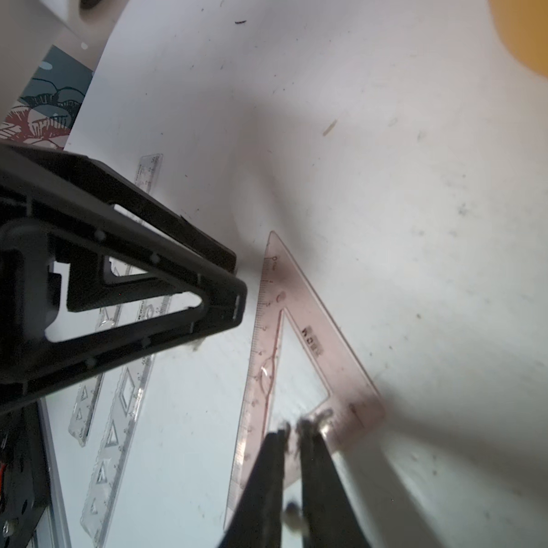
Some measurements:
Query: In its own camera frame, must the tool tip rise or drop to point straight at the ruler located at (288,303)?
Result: Up
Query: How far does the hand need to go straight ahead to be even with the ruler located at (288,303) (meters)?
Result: 0.049 meters
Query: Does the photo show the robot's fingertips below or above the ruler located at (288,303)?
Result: Below
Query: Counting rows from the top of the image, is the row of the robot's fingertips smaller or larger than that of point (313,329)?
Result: Larger
